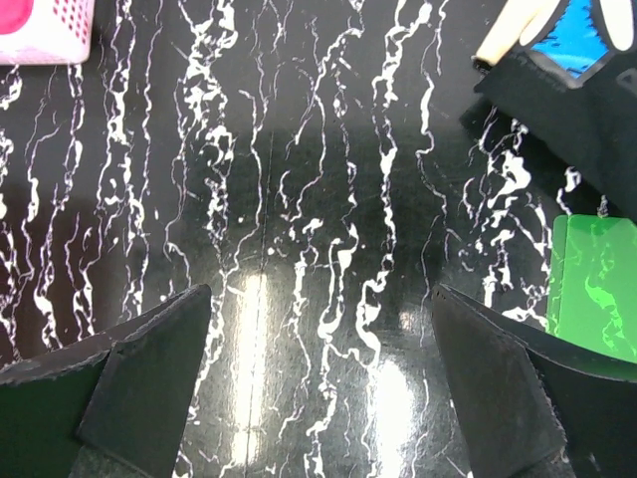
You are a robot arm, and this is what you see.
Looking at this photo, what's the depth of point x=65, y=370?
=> around 0.072 m
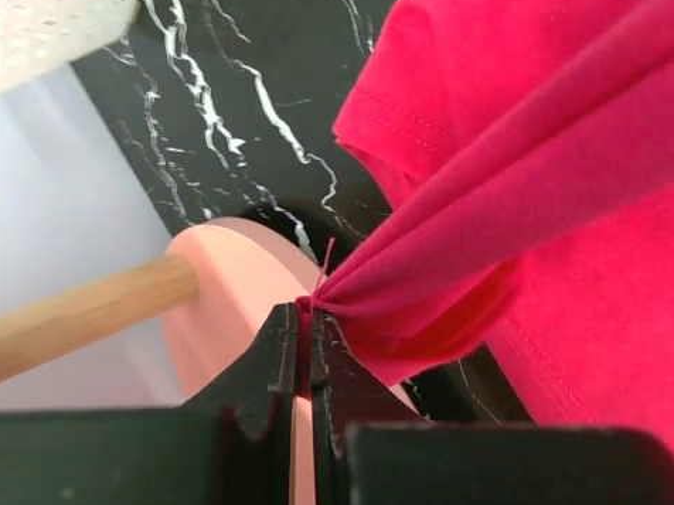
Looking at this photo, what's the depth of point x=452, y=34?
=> around 0.172 m
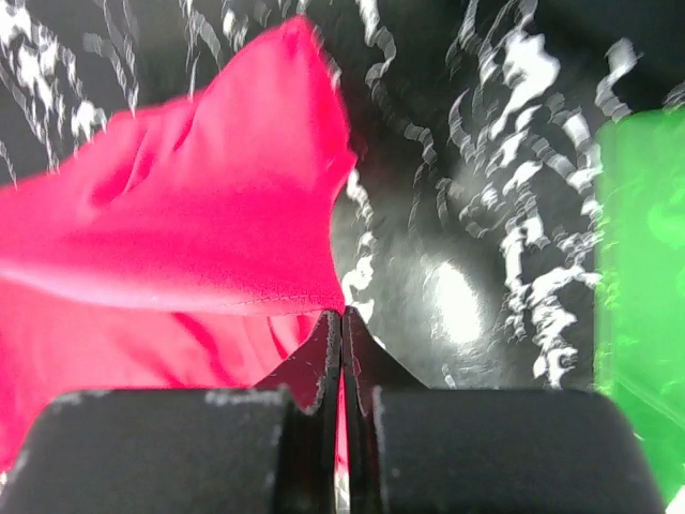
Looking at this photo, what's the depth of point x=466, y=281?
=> around 0.301 m
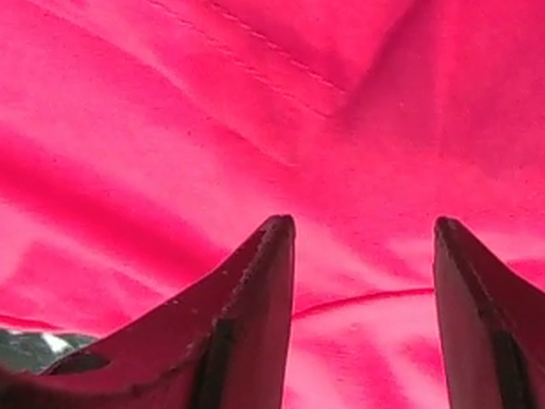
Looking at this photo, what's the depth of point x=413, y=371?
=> around 0.204 m
